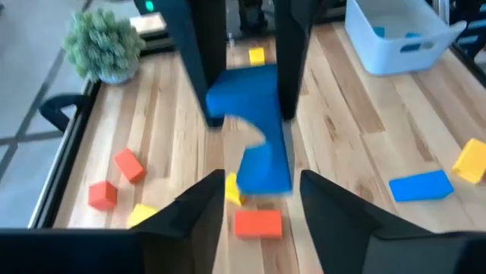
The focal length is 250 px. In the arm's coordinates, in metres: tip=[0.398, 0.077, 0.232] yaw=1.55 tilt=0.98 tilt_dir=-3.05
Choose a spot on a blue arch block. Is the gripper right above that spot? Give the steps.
Blue arch block: pixel (241, 96)
Going straight down, the gripper lands at: (270, 197)
Offset right in the image ≈ -0.006 m
Offset up in the image ≈ 0.023 m
Image right, in the arm's axes = (cos(yaw), sin(yaw)) = (cos(1.55), sin(1.55)) = (0.021, 1.000)
Image up, in the arm's axes = (-sin(yaw), cos(yaw)) = (-1.000, 0.021)
Move = offset right × image right + offset up × image up = -0.006 × (0.021, 1.000) + 0.023 × (-1.000, 0.021) = (-0.023, -0.006) m
Target = tip + move = (0.398, 0.077) + (-0.023, -0.006) = (0.375, 0.071) m
Length of the move = √((-0.023)² + (-0.006)²) = 0.024 m
Lined up (within 0.02 m)? 0.024 ≥ 0.02, so no
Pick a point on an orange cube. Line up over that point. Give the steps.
Orange cube: pixel (102, 195)
Going straight down, the gripper lands at: (270, 197)
Offset right in the image ≈ -0.262 m
Offset up in the image ≈ 0.097 m
Image right, in the arm's axes = (cos(yaw), sin(yaw)) = (cos(1.55), sin(1.55)) = (0.021, 1.000)
Image up, in the arm's axes = (-sin(yaw), cos(yaw)) = (-1.000, 0.021)
Move = offset right × image right + offset up × image up = -0.262 × (0.021, 1.000) + 0.097 × (-1.000, 0.021) = (-0.103, -0.260) m
Target = tip + move = (0.398, 0.077) + (-0.103, -0.260) = (0.295, -0.183) m
Length of the move = √((-0.103)² + (-0.260)²) = 0.280 m
Lined up already (within 0.02 m)? 0.280 ≥ 0.02, so no
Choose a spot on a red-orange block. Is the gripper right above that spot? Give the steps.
Red-orange block: pixel (257, 223)
Going straight down, the gripper lands at: (270, 197)
Offset right in the image ≈ -0.031 m
Offset up in the image ≈ 0.047 m (as if seen from straight overhead; perspective puts the point's pixel below the landing spot)
Image right, in the arm's axes = (cos(yaw), sin(yaw)) = (cos(1.55), sin(1.55)) = (0.021, 1.000)
Image up, in the arm's axes = (-sin(yaw), cos(yaw)) = (-1.000, 0.021)
Move = offset right × image right + offset up × image up = -0.031 × (0.021, 1.000) + 0.047 × (-1.000, 0.021) = (-0.048, -0.030) m
Target = tip + move = (0.398, 0.077) + (-0.048, -0.030) = (0.350, 0.047) m
Length of the move = √((-0.048)² + (-0.030)²) = 0.057 m
Lined up (within 0.02 m)? 0.057 ≥ 0.02, so no
